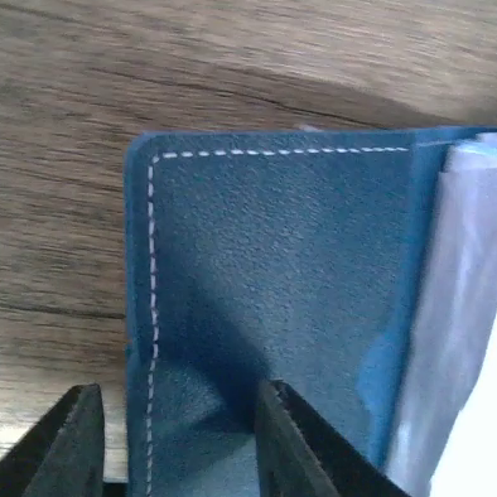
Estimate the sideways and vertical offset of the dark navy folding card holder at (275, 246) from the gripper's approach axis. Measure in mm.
18 millimetres right and 29 millimetres up
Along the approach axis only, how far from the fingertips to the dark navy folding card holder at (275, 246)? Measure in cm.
1.3 centimetres
